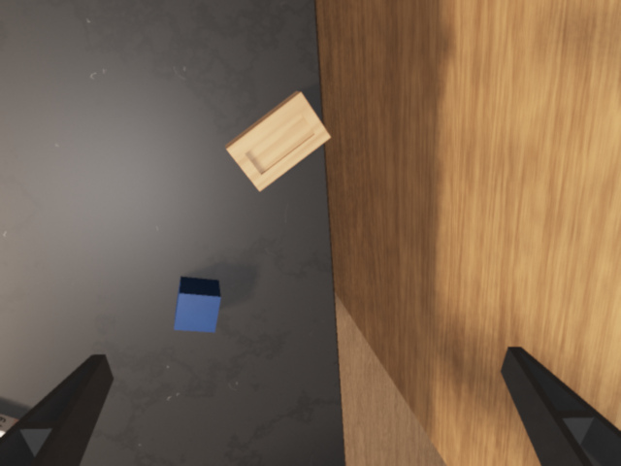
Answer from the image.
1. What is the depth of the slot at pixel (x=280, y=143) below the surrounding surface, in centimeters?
0.4 cm.
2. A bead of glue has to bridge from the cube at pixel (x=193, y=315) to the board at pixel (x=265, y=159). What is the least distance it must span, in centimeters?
8.0 cm.
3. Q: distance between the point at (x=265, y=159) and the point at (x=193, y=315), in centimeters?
12.2 cm.
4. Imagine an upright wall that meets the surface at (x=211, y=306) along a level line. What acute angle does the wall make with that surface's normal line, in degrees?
0 degrees.
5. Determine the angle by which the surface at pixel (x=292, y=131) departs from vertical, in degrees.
90 degrees.
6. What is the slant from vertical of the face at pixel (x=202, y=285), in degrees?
0 degrees.
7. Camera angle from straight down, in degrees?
24 degrees.
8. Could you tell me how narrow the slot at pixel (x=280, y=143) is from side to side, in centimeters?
1.9 cm.
